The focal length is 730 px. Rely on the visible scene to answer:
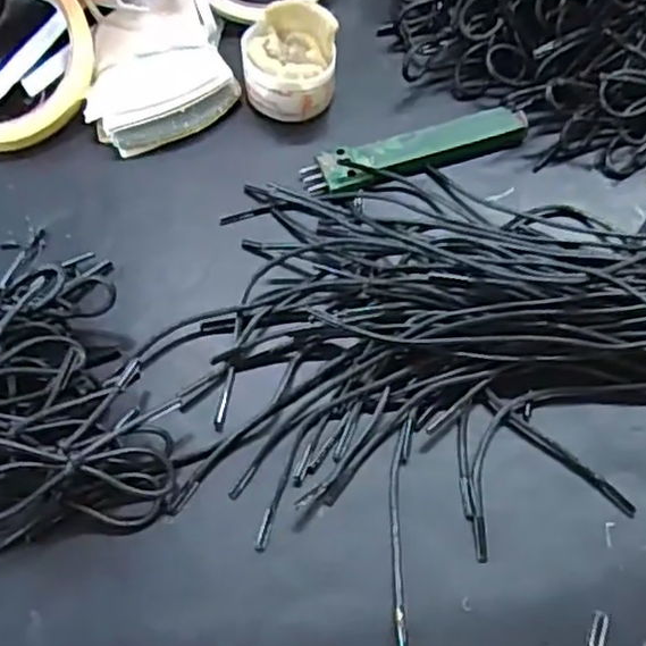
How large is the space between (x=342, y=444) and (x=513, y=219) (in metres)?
0.132

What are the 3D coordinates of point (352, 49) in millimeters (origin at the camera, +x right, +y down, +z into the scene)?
(16, -145, 398)

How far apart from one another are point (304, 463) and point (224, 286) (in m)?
0.089

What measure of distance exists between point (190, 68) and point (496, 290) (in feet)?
0.612

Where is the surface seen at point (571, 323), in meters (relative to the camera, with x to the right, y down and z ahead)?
(0.098, 0.000, 0.292)

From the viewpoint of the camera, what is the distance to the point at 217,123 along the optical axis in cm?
36.7

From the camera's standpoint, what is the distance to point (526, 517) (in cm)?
27.6

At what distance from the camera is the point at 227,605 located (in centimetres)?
25.9

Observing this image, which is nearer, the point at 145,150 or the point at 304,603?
the point at 304,603

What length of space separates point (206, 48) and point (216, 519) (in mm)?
232

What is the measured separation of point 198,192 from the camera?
34.8 centimetres

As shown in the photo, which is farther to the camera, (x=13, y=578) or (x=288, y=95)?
(x=288, y=95)

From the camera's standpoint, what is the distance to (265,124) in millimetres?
370

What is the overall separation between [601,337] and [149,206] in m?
0.207

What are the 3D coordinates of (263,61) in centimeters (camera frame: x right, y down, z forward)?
(-2.8, -12.3, 35.3)

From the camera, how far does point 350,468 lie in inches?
11.19

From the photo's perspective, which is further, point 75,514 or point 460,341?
point 460,341

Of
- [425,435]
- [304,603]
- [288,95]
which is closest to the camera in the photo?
[304,603]

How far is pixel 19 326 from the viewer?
28.0cm

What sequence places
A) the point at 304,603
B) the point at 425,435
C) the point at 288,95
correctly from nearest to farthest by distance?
the point at 304,603, the point at 425,435, the point at 288,95

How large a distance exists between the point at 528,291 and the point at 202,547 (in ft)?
0.522

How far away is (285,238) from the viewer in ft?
1.102

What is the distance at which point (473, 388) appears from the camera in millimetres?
292
